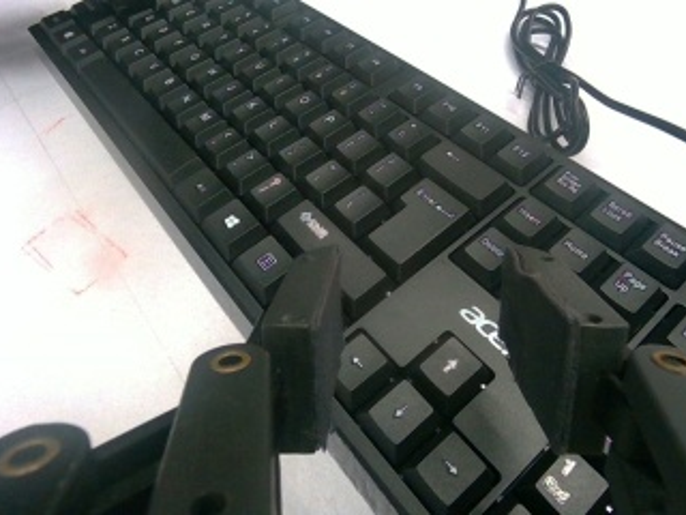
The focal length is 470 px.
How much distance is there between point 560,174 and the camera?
6.36 inches

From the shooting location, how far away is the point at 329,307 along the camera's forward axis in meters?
0.083

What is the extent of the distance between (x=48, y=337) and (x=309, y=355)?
5.79 inches

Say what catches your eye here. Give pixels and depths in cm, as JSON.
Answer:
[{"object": "arrow keys", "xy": [425, 376], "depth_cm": 13.0}]

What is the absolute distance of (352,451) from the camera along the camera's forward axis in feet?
0.417

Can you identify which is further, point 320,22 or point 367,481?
point 320,22

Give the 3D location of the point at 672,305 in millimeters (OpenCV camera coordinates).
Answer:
(98, 14, 131)

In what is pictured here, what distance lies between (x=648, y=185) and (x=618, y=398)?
15.4 cm

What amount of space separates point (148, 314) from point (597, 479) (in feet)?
0.504

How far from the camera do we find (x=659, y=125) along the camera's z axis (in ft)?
0.470

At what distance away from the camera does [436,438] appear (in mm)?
123

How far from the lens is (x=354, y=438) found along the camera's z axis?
127 mm

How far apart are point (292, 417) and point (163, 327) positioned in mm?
114

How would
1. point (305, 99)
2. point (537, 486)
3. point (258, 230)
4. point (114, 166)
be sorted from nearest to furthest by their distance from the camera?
point (537, 486)
point (258, 230)
point (305, 99)
point (114, 166)

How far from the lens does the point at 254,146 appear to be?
20.2cm

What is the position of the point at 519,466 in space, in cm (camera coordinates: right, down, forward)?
(4.5, 5.4, 11.6)

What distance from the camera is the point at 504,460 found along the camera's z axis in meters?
0.117

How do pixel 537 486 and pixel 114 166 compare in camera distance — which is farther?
pixel 114 166
